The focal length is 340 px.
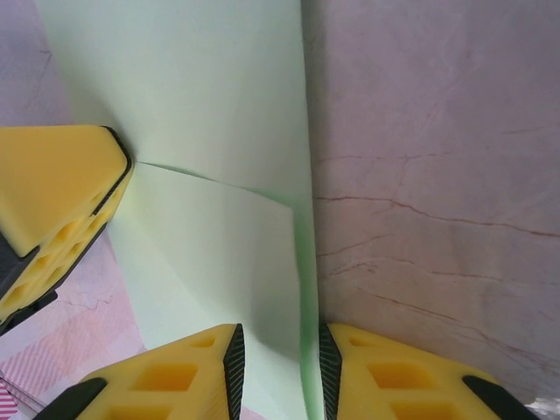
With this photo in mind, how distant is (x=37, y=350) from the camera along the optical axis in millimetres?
313

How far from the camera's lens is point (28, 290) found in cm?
10.4

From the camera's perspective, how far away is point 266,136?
7.9cm

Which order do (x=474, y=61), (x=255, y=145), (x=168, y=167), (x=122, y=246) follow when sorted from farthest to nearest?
(x=122, y=246) > (x=168, y=167) > (x=255, y=145) > (x=474, y=61)

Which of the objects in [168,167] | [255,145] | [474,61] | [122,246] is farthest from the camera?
[122,246]

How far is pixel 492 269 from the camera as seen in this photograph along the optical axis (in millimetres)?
63

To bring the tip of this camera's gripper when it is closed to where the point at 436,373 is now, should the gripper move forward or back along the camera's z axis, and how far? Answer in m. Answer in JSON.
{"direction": "back", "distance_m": 0.030}

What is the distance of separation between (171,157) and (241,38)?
4.2 centimetres

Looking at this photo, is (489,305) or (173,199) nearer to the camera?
(489,305)

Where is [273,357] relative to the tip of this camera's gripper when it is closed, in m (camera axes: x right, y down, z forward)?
(-0.002, 0.011, 0.016)

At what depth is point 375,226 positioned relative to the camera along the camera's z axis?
0.073m

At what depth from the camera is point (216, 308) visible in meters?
0.116

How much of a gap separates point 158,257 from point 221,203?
46mm

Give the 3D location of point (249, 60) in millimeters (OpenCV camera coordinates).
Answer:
(-6, -32, 74)

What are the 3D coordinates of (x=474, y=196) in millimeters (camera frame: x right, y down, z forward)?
(35, -3, 60)

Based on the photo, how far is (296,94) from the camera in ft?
0.232

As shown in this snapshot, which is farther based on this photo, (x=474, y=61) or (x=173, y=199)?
(x=173, y=199)

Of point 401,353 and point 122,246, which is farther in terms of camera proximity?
point 122,246

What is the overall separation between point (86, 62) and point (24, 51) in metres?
0.038

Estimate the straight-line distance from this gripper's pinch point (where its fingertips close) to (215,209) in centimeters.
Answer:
4.0

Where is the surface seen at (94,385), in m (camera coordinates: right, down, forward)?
(-0.032, 0.031, 0.061)

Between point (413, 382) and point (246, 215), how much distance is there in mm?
53

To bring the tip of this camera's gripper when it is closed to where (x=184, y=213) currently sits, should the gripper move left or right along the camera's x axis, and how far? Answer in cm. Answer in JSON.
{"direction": "left", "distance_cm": 3.0}

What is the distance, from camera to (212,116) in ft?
0.281

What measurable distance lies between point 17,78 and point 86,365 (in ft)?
0.645

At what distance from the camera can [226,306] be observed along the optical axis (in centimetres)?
11.2

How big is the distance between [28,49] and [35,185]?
0.067m
